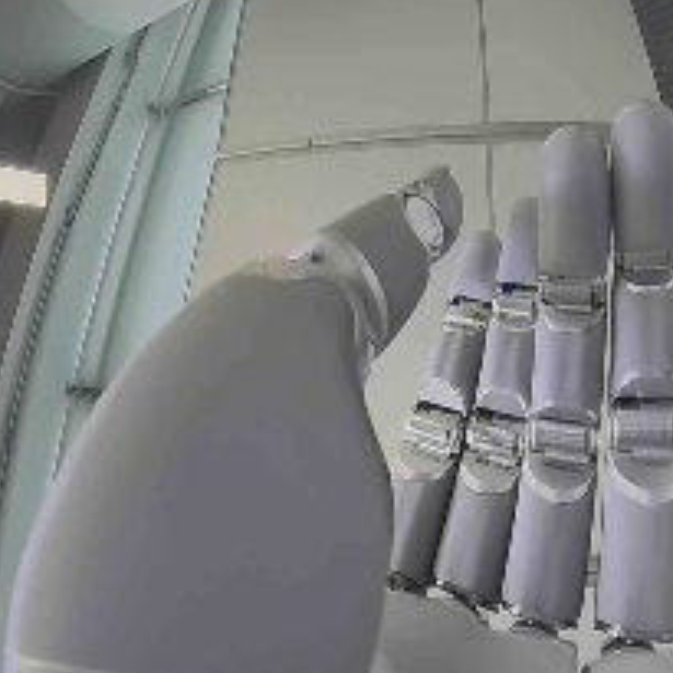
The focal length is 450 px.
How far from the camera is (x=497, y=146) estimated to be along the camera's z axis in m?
1.025

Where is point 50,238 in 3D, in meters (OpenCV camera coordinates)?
(-1.110, -0.305, 1.523)

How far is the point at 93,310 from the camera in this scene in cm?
168.3

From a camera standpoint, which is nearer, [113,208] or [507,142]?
[507,142]

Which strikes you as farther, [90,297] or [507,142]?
[90,297]

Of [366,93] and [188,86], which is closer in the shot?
[366,93]

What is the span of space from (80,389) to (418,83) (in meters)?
1.526

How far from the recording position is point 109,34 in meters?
1.397

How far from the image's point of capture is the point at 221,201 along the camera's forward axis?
4.445 ft

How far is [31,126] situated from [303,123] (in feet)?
4.352

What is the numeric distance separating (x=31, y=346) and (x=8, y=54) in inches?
39.79

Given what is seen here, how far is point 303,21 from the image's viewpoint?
1391mm

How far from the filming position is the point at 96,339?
164.5 cm

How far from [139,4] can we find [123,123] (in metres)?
0.518

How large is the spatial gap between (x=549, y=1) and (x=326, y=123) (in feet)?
2.319

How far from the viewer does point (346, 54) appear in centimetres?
127.9

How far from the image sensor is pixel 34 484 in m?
1.525

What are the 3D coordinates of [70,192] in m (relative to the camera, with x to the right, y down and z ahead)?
(-1.047, -0.454, 1.552)

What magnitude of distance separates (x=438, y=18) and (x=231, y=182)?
746 mm

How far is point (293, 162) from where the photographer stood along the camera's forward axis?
126.7 cm

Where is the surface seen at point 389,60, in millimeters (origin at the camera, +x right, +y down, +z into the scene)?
(152, -644, 1208)
